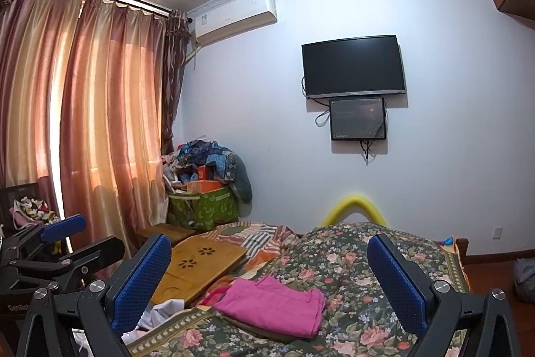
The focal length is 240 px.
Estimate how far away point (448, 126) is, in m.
1.271
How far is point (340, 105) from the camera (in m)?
1.559
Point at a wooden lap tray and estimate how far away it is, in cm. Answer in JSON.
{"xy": [198, 266], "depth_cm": 89.3}
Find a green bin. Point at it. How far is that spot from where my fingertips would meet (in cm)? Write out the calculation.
Where the fingertips would meet: pixel (270, 236), depth ≈ 12.9 cm
Green bin: pixel (202, 208), depth ≈ 174.1 cm
Forward = object depth - fingertip depth = 174.1 - 12.9 = 161.2 cm
Right of the fingertips ≈ -50.3 cm
Down from the fingertips ≈ 24.3 cm
Total distance = √(forward² + right² + down²) = √(161.2² + (-50.3)² + 24.3²) = 170.6 cm
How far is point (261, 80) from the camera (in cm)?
189.1
